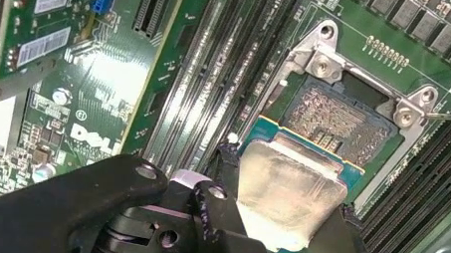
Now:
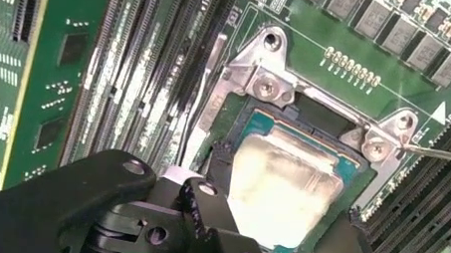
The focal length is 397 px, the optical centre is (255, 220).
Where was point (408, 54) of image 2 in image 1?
[431, 40]
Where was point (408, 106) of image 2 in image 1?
[430, 82]
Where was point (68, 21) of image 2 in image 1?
[186, 15]
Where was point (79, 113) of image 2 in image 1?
[174, 87]
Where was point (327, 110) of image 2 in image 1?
[366, 85]
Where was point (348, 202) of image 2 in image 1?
[379, 165]
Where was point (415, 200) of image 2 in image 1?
[434, 162]
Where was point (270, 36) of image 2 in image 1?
[325, 27]
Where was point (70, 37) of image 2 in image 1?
[186, 27]
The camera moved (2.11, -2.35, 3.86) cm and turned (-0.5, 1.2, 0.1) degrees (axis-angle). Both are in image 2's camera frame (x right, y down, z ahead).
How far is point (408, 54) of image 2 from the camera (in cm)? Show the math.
Match in image 1: (431, 40)
Lens distortion: small
With the camera's turn undone = (431, 40) rotated by (0.5, -1.2, -0.1) degrees = (422, 37)
Shift in y = 37 - 54 = -17 px
Pixels from centre = 37 - 220 = -183 px
Depth = (focal length × move down - pixels from centre × move ahead) / shift = (397 × (-2.35) - (-183) × 3.86) / (-17) = (-932.95 - (-706.38)) / (-17) = -226.57 / (-17) = 13.3 cm
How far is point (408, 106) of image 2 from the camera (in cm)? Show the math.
Match in image 1: (430, 82)
Lens distortion: small
With the camera's turn undone = (430, 82) rotated by (0.5, -1.2, -0.1) degrees = (420, 79)
Shift in y = 79 - 106 = -27 px
Pixels from centre = 79 - 220 = -141 px
Depth = (focal length × move down - pixels from centre × move ahead) / shift = (397 × (-2.35) - (-141) × 3.86) / (-27) = (-932.95 - (-544.26)) / (-27) = -388.69 / (-27) = 14.4 cm
